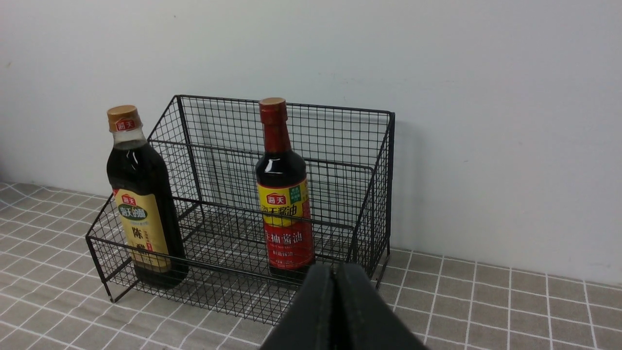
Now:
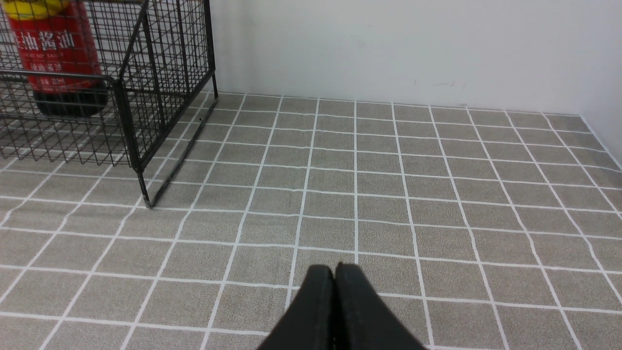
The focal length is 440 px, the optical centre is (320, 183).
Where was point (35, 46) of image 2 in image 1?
[278, 241]
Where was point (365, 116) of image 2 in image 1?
[519, 288]
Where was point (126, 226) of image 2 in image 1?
out of view
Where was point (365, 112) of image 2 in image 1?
[519, 283]
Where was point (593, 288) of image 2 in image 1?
out of view
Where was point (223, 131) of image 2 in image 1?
[394, 293]
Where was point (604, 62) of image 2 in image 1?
out of view
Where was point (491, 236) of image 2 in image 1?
out of view
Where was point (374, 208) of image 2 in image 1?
out of view
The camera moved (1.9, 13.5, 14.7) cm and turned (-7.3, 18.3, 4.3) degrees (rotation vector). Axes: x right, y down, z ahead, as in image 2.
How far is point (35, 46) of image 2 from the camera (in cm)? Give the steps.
In image 1: (278, 241)
Lens distortion: small
Corrected for the turn = (278, 241) rotated by (7.3, -18.3, -4.3) degrees = (130, 195)
Shift in y = 195 - 46 = 149 px
Pixels from centre = 195 - 183 = 12 px
Depth = (focal length × move down - pixels from centre × move ahead) / shift = (440 × 13.5 - 12 × 14.7) / 149 = (5940 - 176.4) / 149 = 5763.6 / 149 = 38.7 cm
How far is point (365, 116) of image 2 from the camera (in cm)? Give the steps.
In image 1: (519, 288)
Lens distortion: small
Corrected for the turn = (519, 288) rotated by (7.3, -18.3, -4.3) degrees = (369, 215)
Shift in y = 215 - 116 = 99 px
Pixels from centre = 215 - 183 = 32 px
Depth = (focal length × move down - pixels from centre × move ahead) / shift = (440 × 13.5 - 32 × 14.7) / 99 = (5940 - 470.4) / 99 = 5469.6 / 99 = 55.2 cm
